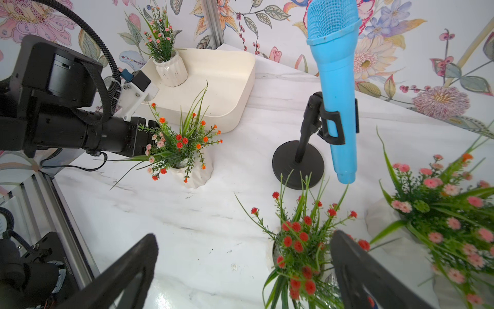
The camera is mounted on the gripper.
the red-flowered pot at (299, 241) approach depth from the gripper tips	60 millimetres
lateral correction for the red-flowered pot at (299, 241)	right
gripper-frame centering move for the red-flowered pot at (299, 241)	right 61 millimetres / down 76 millimetres
